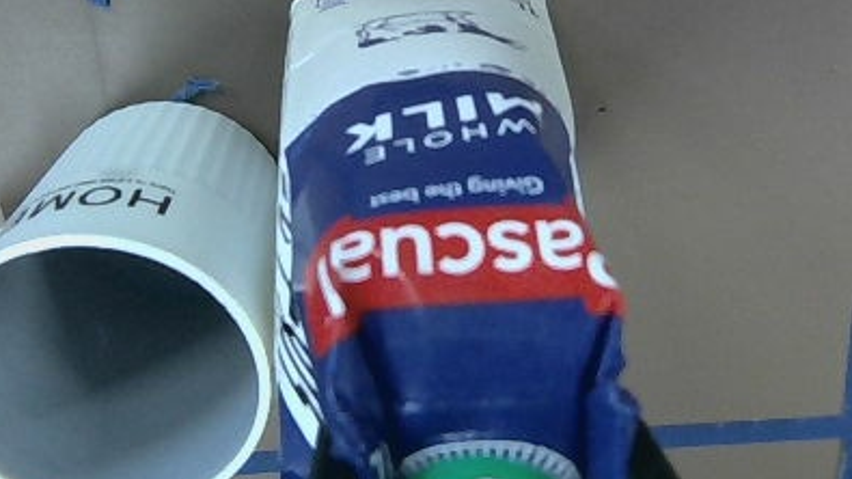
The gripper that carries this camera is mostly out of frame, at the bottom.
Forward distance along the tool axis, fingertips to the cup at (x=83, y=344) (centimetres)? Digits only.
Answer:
14.1
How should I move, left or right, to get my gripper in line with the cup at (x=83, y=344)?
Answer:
left
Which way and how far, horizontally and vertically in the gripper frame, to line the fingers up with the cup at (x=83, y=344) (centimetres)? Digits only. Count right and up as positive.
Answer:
[-11.1, -2.7]
